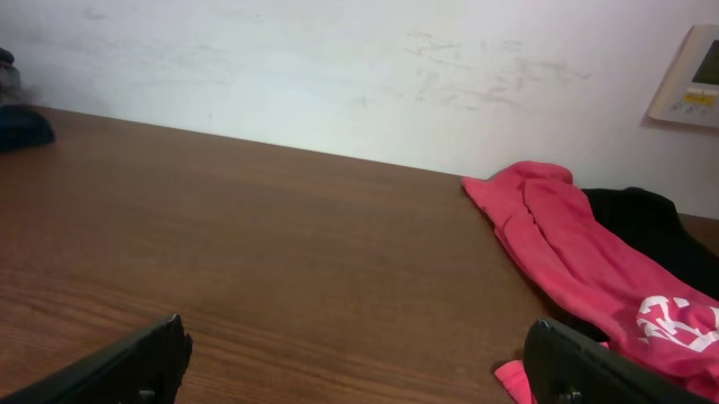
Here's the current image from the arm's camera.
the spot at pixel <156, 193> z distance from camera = 18.1 inches
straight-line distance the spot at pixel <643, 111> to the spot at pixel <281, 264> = 21.7 inches
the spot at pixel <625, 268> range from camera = 15.0 inches
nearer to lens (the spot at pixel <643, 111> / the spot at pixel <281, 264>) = The spot at pixel <281, 264>
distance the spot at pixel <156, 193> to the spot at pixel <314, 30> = 12.6 inches
